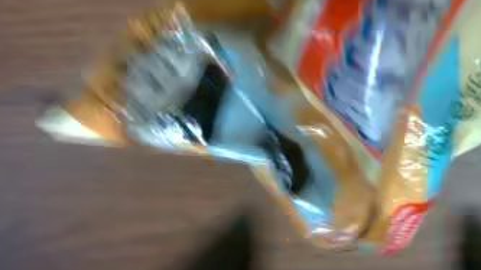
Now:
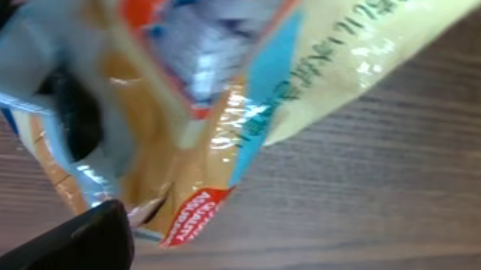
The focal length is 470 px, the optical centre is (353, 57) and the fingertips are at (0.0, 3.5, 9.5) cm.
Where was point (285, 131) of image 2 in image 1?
[471, 143]
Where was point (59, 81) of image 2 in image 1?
[270, 137]
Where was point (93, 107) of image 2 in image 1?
[297, 153]
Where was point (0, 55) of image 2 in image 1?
[228, 124]
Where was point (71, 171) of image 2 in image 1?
[292, 204]
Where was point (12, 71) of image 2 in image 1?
[238, 134]
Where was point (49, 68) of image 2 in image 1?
[262, 127]
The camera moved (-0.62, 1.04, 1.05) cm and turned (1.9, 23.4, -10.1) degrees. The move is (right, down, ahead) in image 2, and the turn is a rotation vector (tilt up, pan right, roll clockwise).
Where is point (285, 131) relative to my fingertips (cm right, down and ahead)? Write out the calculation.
Match in image 1: (471, 143)
Lens distortion: small
Without the rotation = (471, 143) rotated by (-1.9, -23.4, 10.1) degrees = (259, 161)
Parallax in y = 161 - 131 = 30 px
Pixels from centre = 161 - 57 = 104 px
Depth = (focal length * move down - pixels from centre * move ahead) / parallax = (470 * 1.04 - 104 * 1.05) / 30 = (488.8 - 109.2) / 30 = 379.6 / 30 = 12.7 cm
Right of the camera = (x - centre x) * depth / focal length = (285 - 353) * 12.7 / 470 = -1.8 cm
Down from the camera = (y - centre y) * depth / focal length = (131 - 57) * 12.7 / 470 = 2.0 cm
From the fingertips = (right, down, depth) - fingertips = (-1.8, 2.0, 12.7) - (0.0, 3.5, 9.5) = (-1.8, -1.5, 3.2) cm
Between the fingers? no
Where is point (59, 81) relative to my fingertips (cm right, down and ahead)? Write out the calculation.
Match in image 1: (270, 137)
Lens distortion: small
Without the rotation = (270, 137) rotated by (-1.9, -23.4, 10.1) degrees = (24, 132)
Parallax in y = 132 - 81 = 51 px
Pixels from centre = 132 - 57 = 75 px
Depth = (focal length * move down - pixels from centre * move ahead) / parallax = (470 * 1.04 - 75 * 1.05) / 51 = (488.8 - 78.75) / 51 = 410.05 / 51 = 8.0 cm
Right of the camera = (x - centre x) * depth / focal length = (59 - 353) * 8.0 / 470 = -5.0 cm
Down from the camera = (y - centre y) * depth / focal length = (81 - 57) * 8.0 / 470 = 0.4 cm
From the fingertips = (right, down, depth) - fingertips = (-5.0, 0.4, 8.0) - (0.0, 3.5, 9.5) = (-5.0, -3.1, -1.5) cm
Between the fingers? no
